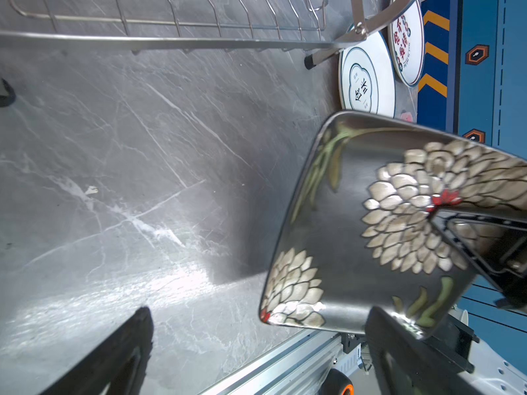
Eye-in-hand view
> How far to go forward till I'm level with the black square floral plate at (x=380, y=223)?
97 millimeters
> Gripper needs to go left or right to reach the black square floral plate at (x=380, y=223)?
Right
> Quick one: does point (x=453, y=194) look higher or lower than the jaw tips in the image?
Higher
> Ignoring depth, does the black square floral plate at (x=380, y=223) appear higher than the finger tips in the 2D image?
Yes
